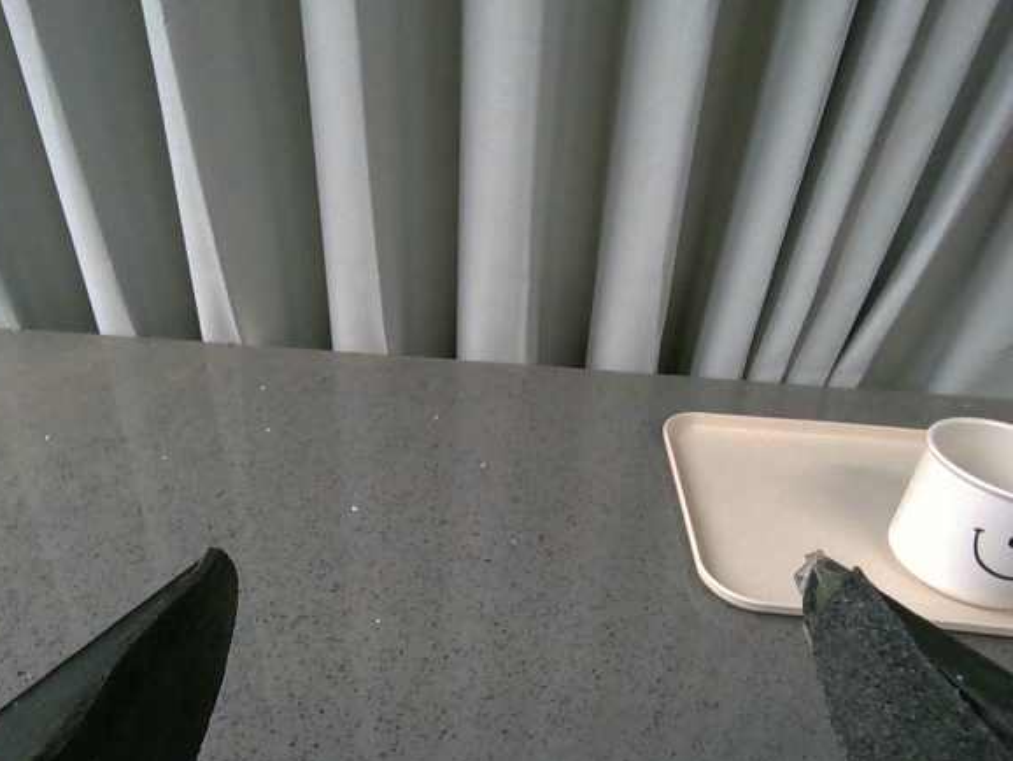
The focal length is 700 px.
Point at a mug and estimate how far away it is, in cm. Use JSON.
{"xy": [961, 533], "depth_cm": 41.1}
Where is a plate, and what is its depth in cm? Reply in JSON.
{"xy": [786, 507], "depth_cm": 50.3}
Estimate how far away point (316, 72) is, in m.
0.555
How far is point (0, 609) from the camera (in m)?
0.407
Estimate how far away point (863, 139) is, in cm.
53.0
